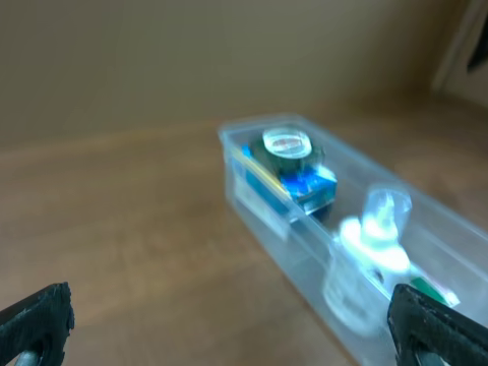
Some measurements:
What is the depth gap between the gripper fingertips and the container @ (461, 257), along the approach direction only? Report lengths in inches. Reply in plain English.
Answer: 6.9 inches in the pointing direction.
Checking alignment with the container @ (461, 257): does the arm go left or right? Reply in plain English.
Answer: Right, no doubt.
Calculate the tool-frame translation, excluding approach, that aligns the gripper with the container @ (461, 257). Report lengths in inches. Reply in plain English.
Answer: Move the gripper 8.5 inches right and 4.9 inches down.
